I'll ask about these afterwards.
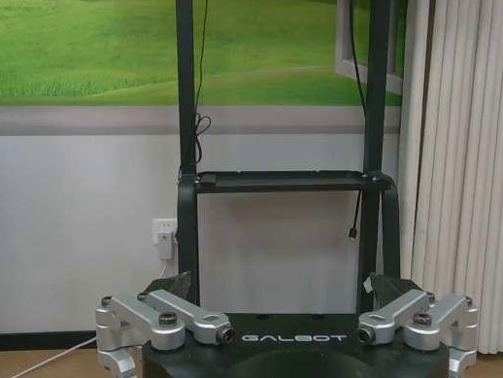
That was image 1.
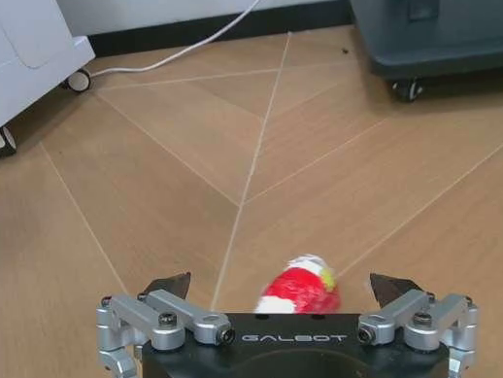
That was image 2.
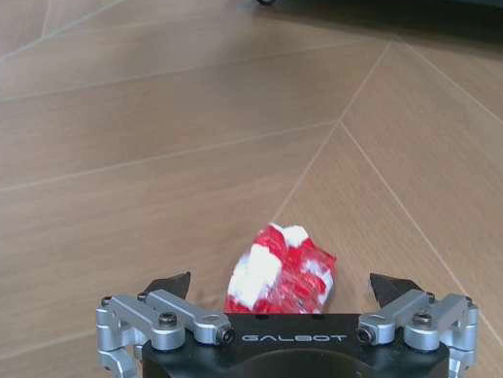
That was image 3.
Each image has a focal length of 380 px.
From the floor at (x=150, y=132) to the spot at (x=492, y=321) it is 0.29 metres.
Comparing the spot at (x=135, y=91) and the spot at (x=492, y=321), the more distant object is the spot at (x=135, y=91).
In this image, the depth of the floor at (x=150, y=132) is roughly 0.34 metres.
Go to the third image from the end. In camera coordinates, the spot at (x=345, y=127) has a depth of 1.16 metres.
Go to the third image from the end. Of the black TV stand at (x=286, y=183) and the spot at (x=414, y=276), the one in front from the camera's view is the black TV stand at (x=286, y=183).
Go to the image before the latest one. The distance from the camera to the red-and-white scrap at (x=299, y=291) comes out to 0.25 metres.
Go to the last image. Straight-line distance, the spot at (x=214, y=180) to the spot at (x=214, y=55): 0.20 metres.
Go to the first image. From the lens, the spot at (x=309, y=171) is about 1.10 metres away.
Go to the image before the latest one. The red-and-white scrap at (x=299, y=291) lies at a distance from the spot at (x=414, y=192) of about 0.20 metres.
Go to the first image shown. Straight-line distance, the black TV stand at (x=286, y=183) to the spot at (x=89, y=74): 0.67 metres.
